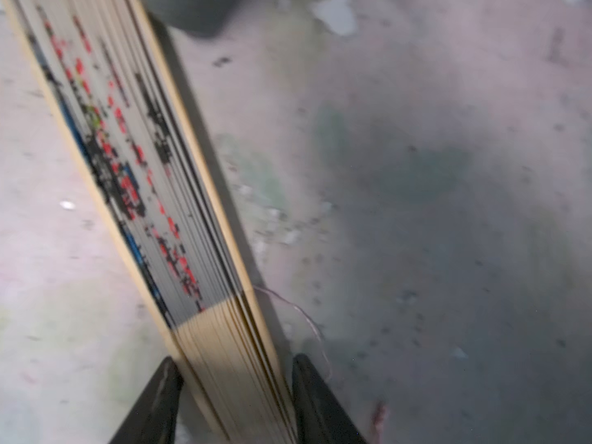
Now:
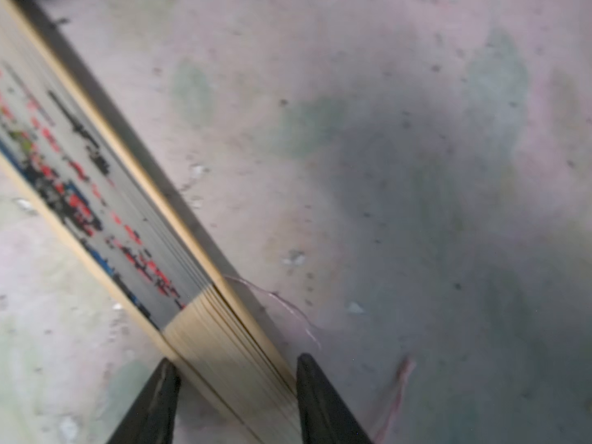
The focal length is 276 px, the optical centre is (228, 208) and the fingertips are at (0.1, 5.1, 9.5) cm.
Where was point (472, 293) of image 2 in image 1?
[576, 352]
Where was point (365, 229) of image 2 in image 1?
[476, 277]
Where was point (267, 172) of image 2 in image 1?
[391, 213]
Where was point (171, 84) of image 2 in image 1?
[313, 124]
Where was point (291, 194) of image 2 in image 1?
[410, 236]
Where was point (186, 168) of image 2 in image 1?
[317, 202]
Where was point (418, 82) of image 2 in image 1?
[541, 140]
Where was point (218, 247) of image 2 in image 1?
[337, 281]
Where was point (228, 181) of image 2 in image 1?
[353, 218]
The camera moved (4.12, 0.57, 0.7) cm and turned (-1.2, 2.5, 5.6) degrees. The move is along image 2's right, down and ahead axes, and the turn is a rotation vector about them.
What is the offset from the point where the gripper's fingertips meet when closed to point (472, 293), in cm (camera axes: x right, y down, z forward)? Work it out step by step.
Same point in image 1: (576, 352)
Lens distortion: small
Without the rotation = (576, 352) rotated by (1.2, -2.5, -5.6) degrees = (555, 306)
Disparity in x = 555 - 472 = 83 px
Pixels from centre = 555 - 228 = 327 px
Depth = (focal length × move right - pixels from centre × move ahead) / disparity = (276 × 4.12 - 327 × 0.7) / 83 = (1137.12 - 228.9) / 83 = 908.22 / 83 = 10.9 cm
Right of the camera ≈ 9.7 cm
Down from the camera ≈ 3.2 cm
Offset = (right, down, depth) - fingertips = (9.7, 3.2, 10.9) - (0.1, 5.1, 9.5) = (9.6, -1.9, 1.4) cm
Is that point where the fingertips would close? no
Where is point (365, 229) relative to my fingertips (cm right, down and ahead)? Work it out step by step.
Same point in image 1: (476, 277)
Lens distortion: small
Without the rotation = (476, 277) rotated by (1.2, -2.5, -5.6) degrees = (459, 246)
Disparity in x = 459 - 365 = 94 px
Pixels from centre = 459 - 228 = 231 px
Depth = (focal length × move right - pixels from centre × move ahead) / disparity = (276 × 4.12 - 231 × 0.7) / 94 = (1137.12 - 161.7) / 94 = 975.42 / 94 = 10.4 cm
Right of the camera = (x - centre x) × depth / focal length = (365 - 228) × 10.4 / 276 = 5.2 cm
Down from the camera = (y - centre y) × depth / focal length = (229 - 208) × 10.4 / 276 = 0.8 cm
Offset = (right, down, depth) - fingertips = (5.2, 0.8, 10.4) - (0.1, 5.1, 9.5) = (5.1, -4.3, 0.9) cm
Is that point where the fingertips would close? no
